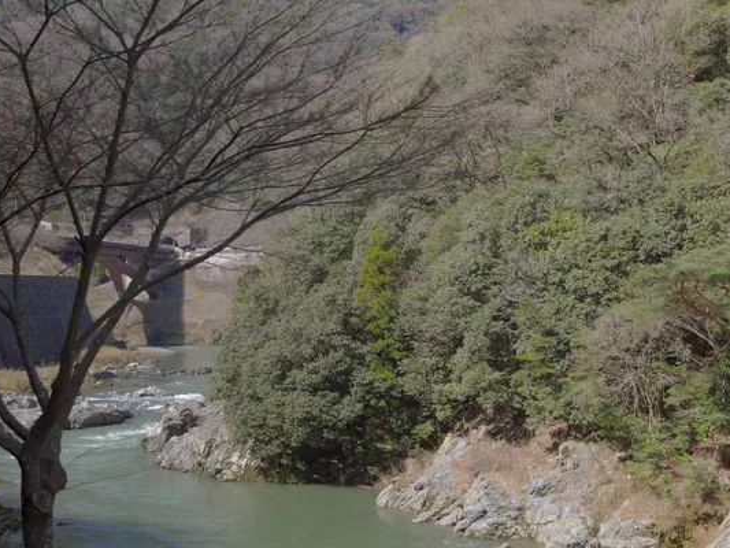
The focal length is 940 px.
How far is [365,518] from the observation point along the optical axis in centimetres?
1500

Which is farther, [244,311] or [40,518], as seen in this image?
[244,311]

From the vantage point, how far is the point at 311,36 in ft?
20.1

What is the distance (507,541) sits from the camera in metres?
13.3

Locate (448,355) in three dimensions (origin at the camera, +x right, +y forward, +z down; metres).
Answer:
(1.57, 17.65, 1.53)

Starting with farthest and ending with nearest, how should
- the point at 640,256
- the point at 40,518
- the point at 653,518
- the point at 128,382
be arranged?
the point at 128,382 → the point at 640,256 → the point at 653,518 → the point at 40,518

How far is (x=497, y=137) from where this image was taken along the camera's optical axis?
891 inches

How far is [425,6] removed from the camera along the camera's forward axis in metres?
33.1

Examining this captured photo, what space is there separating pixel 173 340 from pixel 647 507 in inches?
1589

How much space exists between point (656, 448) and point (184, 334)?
130ft

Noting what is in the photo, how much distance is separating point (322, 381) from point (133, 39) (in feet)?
39.8

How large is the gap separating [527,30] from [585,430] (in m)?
15.1

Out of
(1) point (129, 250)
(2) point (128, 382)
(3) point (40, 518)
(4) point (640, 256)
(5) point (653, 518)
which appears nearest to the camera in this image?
(3) point (40, 518)

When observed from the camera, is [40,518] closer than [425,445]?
Yes

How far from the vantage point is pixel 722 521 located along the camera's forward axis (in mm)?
12466

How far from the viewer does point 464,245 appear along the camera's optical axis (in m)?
18.0

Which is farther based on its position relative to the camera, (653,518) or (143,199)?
(653,518)

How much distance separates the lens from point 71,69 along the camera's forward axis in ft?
21.4

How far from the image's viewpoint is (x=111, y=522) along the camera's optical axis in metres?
14.7

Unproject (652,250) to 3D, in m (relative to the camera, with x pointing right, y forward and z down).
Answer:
(4.59, 15.01, -0.38)

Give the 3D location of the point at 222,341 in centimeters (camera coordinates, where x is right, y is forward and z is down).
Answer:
(-321, 2107, 153)

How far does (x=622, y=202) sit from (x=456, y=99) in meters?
9.92

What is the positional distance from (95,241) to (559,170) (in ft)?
53.7
